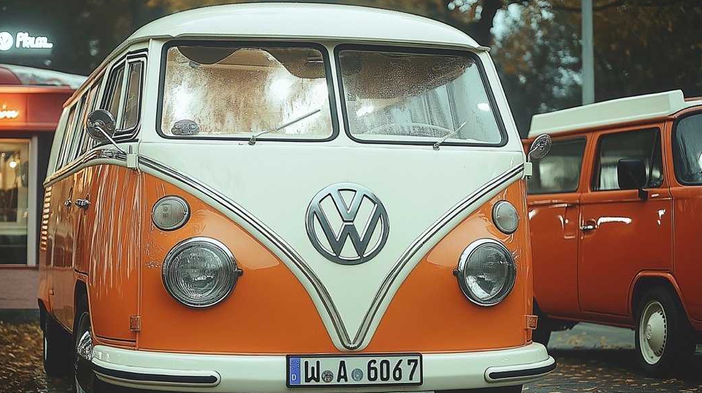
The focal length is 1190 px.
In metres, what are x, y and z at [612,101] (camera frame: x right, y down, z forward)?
(2.34, -0.85, 10.77)

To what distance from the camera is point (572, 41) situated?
43.0 m

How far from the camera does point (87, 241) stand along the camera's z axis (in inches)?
264

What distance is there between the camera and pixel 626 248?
1011 centimetres

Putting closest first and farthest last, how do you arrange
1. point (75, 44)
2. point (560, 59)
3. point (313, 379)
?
1. point (313, 379)
2. point (75, 44)
3. point (560, 59)

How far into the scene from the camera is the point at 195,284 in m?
5.79

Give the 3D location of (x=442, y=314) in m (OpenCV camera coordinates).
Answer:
(0.46, 0.60, 6.06)

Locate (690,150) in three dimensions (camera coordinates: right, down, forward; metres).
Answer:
(2.69, -0.36, 9.52)

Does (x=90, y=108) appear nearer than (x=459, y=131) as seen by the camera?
No

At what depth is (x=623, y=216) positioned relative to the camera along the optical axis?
10.1m

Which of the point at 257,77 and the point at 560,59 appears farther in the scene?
the point at 560,59

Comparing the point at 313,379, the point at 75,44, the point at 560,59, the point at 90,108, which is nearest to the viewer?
the point at 313,379

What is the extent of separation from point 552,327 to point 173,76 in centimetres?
664

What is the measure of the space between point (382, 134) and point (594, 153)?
15.9ft

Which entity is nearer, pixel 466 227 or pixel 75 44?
pixel 466 227

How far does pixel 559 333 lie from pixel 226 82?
10.3 meters

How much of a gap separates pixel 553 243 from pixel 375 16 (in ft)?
16.7

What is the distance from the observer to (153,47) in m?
6.31

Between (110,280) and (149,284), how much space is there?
349mm

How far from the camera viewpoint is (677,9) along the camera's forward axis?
744 inches

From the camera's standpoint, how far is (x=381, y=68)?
6533 mm

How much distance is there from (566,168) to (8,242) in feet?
39.4

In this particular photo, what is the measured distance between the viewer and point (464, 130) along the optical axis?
652 cm
